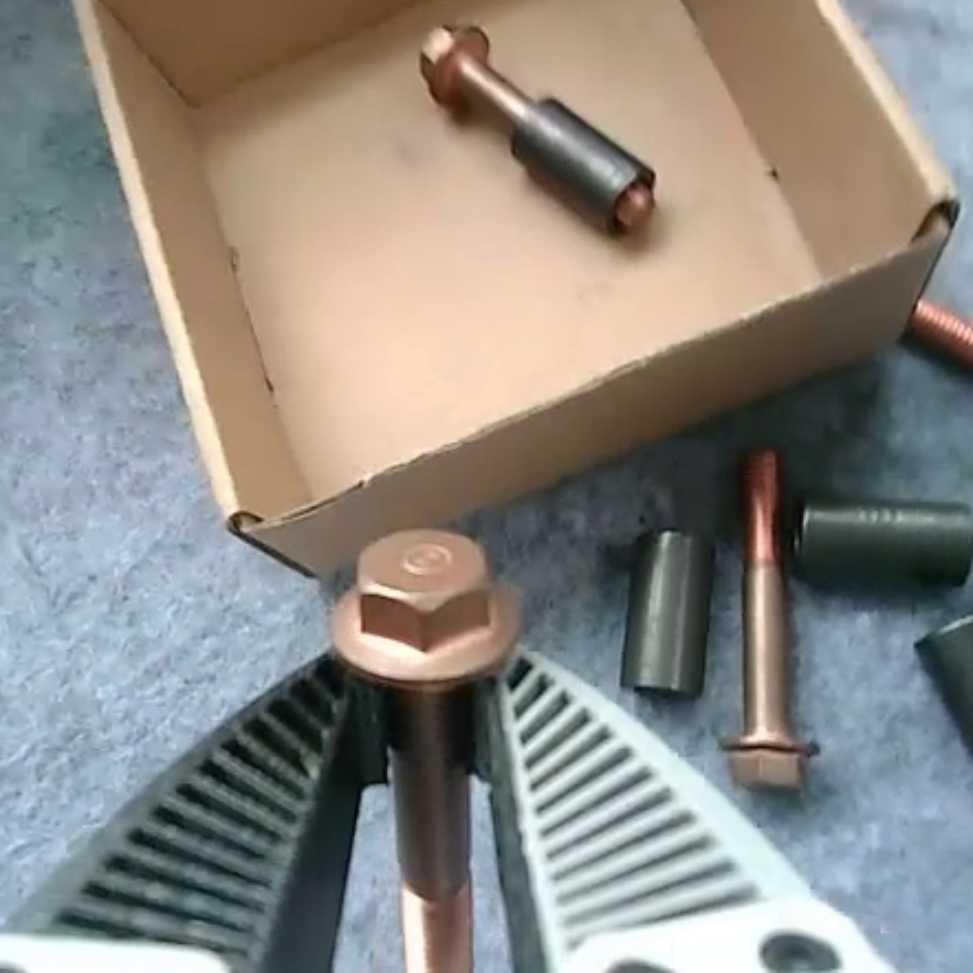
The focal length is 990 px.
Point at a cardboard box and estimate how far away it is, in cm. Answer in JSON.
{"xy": [406, 340], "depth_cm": 25.8}
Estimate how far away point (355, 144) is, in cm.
27.8
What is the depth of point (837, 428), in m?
0.232
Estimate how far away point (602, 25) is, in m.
0.271
